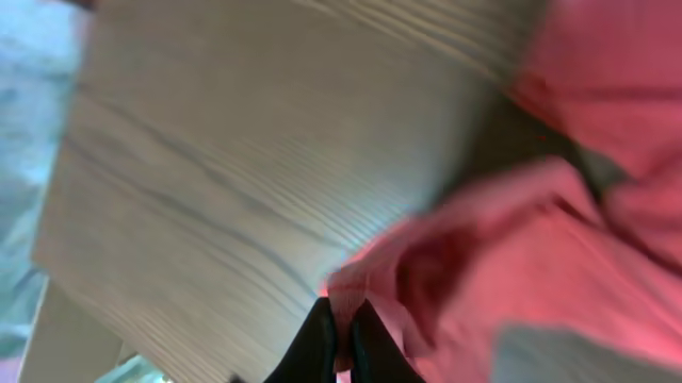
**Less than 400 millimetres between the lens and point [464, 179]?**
yep

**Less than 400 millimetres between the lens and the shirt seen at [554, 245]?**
yep

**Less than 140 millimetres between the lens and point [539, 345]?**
nope

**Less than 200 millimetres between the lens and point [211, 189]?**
nope

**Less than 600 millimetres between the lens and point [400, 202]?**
yep

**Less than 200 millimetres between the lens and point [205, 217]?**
nope

